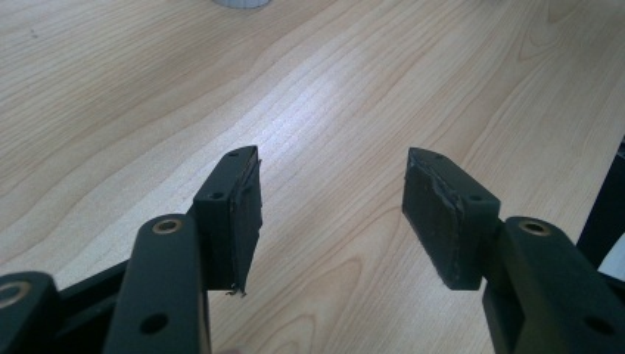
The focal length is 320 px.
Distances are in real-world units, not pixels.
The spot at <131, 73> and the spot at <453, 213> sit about 7.1 in from each other.
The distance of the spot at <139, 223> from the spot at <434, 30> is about 9.6 in.
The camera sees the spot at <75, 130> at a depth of 6.3 in.
